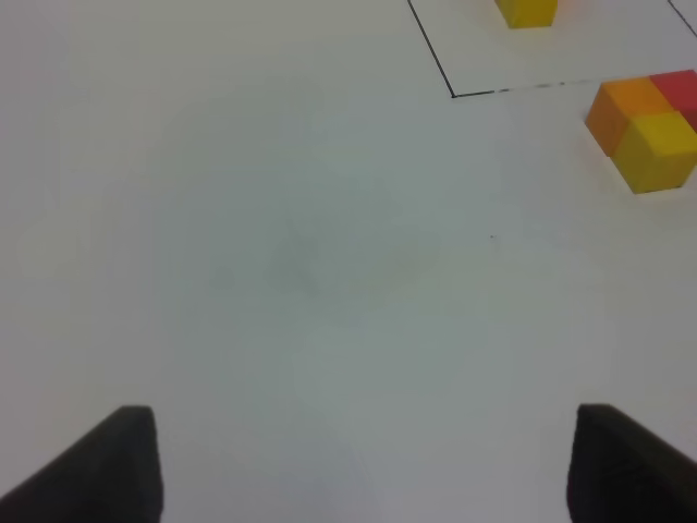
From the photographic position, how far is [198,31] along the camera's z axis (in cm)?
57.8

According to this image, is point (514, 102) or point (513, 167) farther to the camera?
point (514, 102)

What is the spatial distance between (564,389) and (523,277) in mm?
78

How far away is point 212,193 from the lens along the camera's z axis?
18.46 inches

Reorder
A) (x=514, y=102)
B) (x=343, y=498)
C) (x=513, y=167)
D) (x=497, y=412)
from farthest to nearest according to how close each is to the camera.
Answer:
(x=514, y=102) → (x=513, y=167) → (x=497, y=412) → (x=343, y=498)

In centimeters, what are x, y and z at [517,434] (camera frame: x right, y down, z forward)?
(9.3, 9.6, 36.5)

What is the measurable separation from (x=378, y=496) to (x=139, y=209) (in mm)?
251

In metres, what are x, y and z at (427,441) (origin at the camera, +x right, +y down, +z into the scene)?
(0.044, 0.100, 0.362)

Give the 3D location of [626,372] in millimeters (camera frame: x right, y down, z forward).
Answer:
(162, 66, 387)

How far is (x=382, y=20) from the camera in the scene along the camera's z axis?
588mm

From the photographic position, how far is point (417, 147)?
0.49 m

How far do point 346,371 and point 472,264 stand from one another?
0.368ft

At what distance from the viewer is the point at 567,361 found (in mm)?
391

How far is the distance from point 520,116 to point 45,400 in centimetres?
38.4

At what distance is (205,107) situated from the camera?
1.710 feet

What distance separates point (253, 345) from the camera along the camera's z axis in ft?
1.30

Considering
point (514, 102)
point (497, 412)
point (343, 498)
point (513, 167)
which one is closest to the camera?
point (343, 498)

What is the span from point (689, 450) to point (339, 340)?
20.1 cm

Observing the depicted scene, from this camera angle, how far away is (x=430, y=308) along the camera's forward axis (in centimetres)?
41.2

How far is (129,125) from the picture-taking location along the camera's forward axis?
509 mm

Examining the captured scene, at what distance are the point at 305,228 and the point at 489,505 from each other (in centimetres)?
20.9

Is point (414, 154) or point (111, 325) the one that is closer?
point (111, 325)

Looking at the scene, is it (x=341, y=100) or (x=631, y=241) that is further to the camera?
(x=341, y=100)
